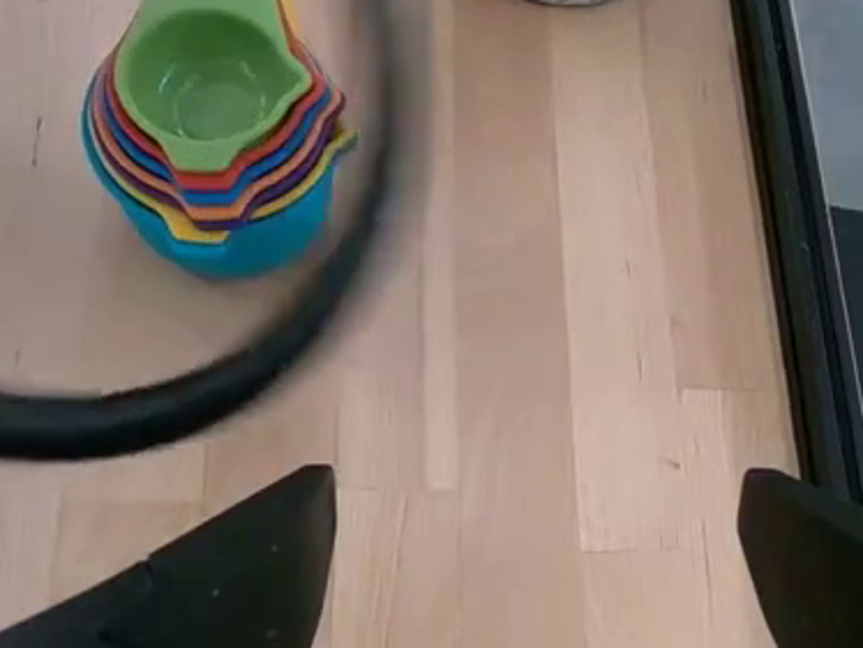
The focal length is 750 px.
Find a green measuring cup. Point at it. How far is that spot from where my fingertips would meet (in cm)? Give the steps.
Where the fingertips would meet: at (540, 501), depth ~ 10.9 cm
Green measuring cup: at (211, 74), depth ~ 24.6 cm
Ahead = object depth - fingertip depth = 24.6 - 10.9 = 13.7 cm
Right of the fingertips ~ -9.6 cm
Down from the fingertips ~ -11.8 cm
Total distance = sqrt(ahead**2 + right**2 + down**2) = sqrt(13.7**2 + (-9.6)**2 + (-11.8)**2) = 20.5 cm
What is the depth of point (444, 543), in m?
0.278
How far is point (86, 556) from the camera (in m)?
0.254
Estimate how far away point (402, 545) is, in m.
0.276
